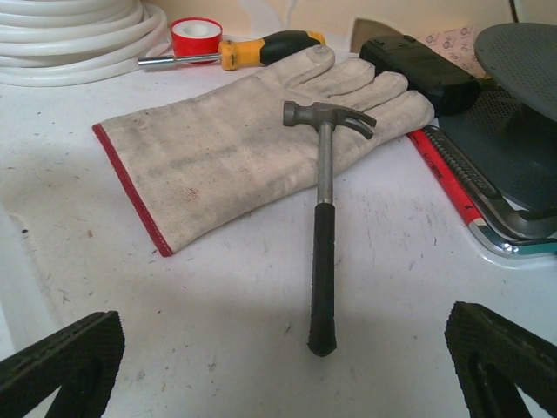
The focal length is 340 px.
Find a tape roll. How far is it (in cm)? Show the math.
Pixel: (196, 35)
Edges: (171, 38), (222, 33)
Size in pixels = sqrt((222 - 171)^2 + (38 - 33)^2) = 51 px
Physical size: about 5.0 cm
Distance = focal length * physical size / size in pixels = 340 * 5.0 / 51 = 33.3 cm
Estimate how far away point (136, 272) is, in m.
0.182
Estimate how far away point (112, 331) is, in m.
0.091
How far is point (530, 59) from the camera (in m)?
0.261
